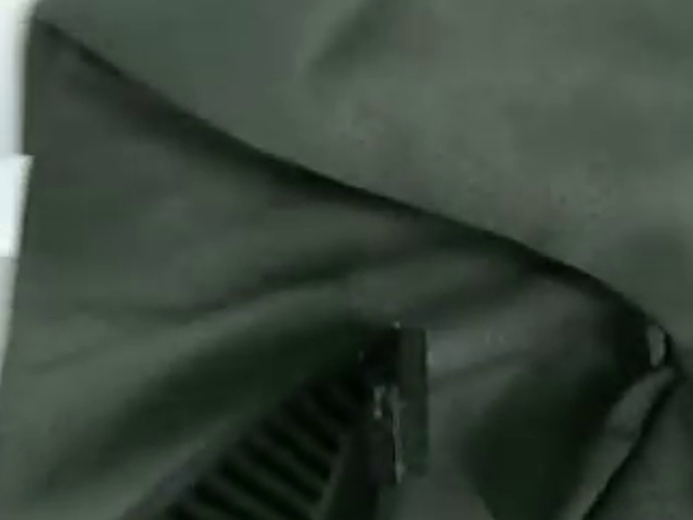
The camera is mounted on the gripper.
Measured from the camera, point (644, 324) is 14 cm away.
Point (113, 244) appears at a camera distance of 14 cm.
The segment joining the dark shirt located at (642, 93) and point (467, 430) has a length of 6 cm.
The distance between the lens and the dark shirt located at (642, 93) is 12 cm.
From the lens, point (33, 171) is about 14 cm away.
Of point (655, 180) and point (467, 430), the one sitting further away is point (467, 430).
